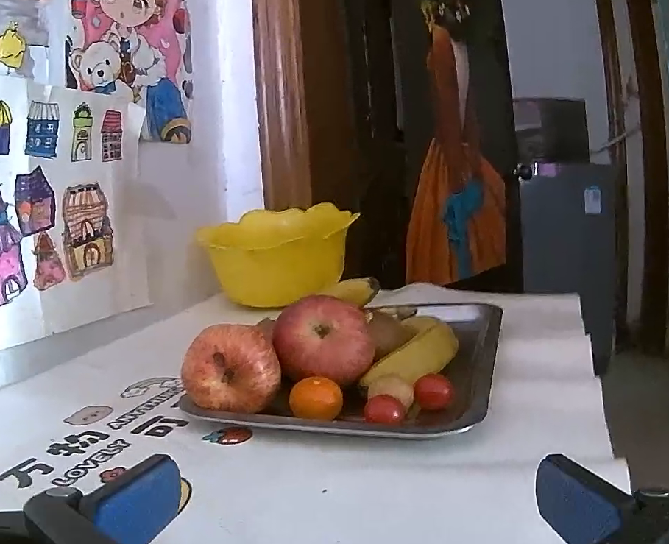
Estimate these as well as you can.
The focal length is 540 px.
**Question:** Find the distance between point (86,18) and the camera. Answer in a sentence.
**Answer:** In this image, the depth of point (86,18) is roughly 0.53 m.

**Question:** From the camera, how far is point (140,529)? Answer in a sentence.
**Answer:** The distance from the camera to point (140,529) is 0.10 m.

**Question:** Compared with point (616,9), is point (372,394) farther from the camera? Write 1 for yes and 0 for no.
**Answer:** 0

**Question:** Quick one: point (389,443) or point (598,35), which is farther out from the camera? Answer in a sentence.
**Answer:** Between point (598,35) and point (389,443), the one lying at greater depth is point (598,35).

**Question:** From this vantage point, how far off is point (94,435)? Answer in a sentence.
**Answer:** Looking through the camera, point (94,435) is about 0.33 m away.

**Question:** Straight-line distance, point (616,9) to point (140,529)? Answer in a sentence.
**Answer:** The segment joining point (616,9) and point (140,529) has a length of 2.85 m.

